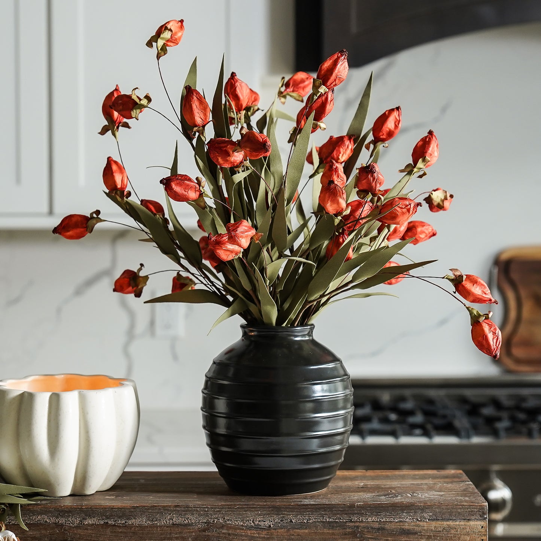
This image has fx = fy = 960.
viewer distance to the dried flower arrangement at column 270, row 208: 114 cm
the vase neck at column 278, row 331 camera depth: 117 cm
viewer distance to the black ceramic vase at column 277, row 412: 113 cm
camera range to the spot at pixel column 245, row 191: 121 cm
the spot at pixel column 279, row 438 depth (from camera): 113 cm
